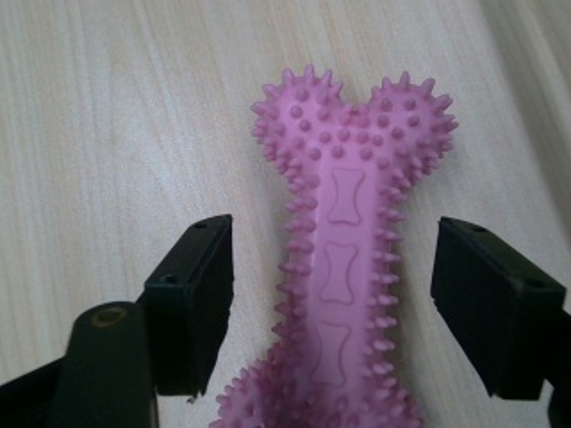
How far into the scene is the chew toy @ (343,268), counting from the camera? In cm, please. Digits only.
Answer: 10.1
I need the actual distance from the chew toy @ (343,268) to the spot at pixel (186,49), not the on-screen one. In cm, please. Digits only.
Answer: 10.2
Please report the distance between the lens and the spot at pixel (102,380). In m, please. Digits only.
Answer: 0.053
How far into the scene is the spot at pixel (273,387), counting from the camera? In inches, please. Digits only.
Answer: 3.9
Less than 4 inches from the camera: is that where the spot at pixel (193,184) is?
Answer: no
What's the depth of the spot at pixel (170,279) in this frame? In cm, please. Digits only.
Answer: 7.1
